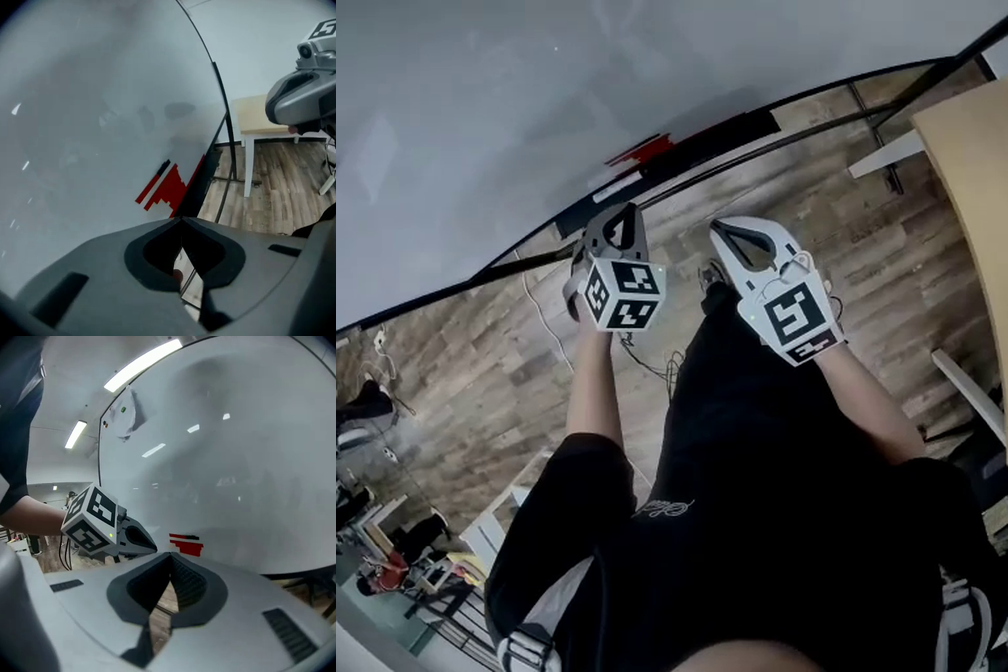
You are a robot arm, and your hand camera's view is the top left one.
(1) Given pixel column 236, row 211 and pixel column 222, row 161, return the one farther from the camera.
Solution: Pixel column 222, row 161
(2) Where along the depth axis is the red stepped block @ column 173, row 191, counting from the camera?
Solution: 20.3 centimeters
(3) What distance is pixel column 164, row 153 from the camera at?
Solution: 17.9 centimeters
(4) I want to know how far the thin red whiteboard marker @ column 153, row 182 is from the red stepped block @ column 173, row 191.
Solution: 5.7 centimeters
(5) how far away is pixel column 159, row 146 from the camera in this shot
Solution: 17.0 centimeters
